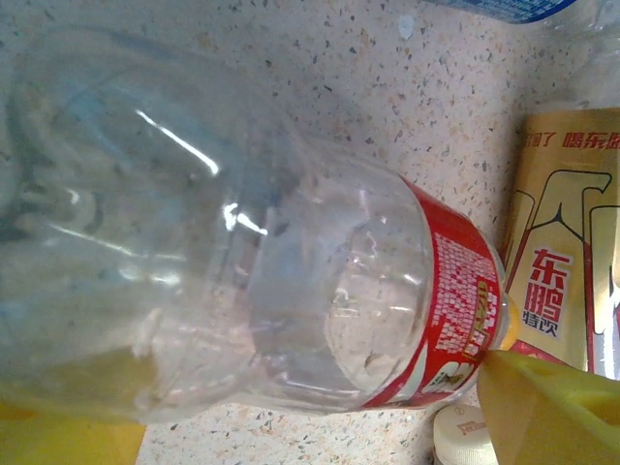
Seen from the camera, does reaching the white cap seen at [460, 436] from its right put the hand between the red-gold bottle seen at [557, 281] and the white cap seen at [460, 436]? yes
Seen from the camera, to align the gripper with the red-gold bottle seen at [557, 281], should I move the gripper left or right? right
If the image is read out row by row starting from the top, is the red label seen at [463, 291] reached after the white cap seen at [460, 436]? no
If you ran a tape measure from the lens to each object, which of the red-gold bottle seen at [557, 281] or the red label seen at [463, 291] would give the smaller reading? the red label
